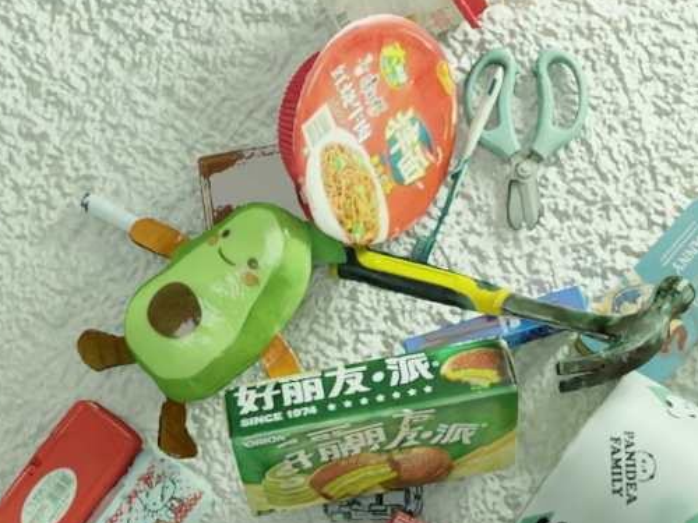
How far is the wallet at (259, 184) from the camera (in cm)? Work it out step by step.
Edges: (202, 196), (293, 185)
Real size across the view ≈ 8.4 cm
Size in the image = √((293 − 202)² + (196 − 185)²) = 92 px
Focal length ≈ 1280 px
Distance = focal length × real size / size in the image = 1280 × 8.4 / 92 = 116.9 cm
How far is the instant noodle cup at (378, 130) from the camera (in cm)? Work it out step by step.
Edges: (369, 16), (369, 246)
Real size across the view ≈ 19.8 cm
Size in the image = 246 − 16 = 230 px
Distance = focal length × real size / size in the image = 1280 × 19.8 / 230 = 110.2 cm
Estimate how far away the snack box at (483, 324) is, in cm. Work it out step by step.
Edges: (405, 352), (583, 295)
Real size across the view ≈ 16.3 cm
Size in the image = √((583 − 405)² + (352 − 295)²) = 187 px
Distance = focal length × real size / size in the image = 1280 × 16.3 / 187 = 111.6 cm
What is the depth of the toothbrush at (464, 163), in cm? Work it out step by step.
Edges: (503, 70), (416, 261)
Real size across the view ≈ 18.8 cm
Size in the image = √((503 − 416)² + (261 − 70)²) = 210 px
Distance = focal length × real size / size in the image = 1280 × 18.8 / 210 = 114.6 cm
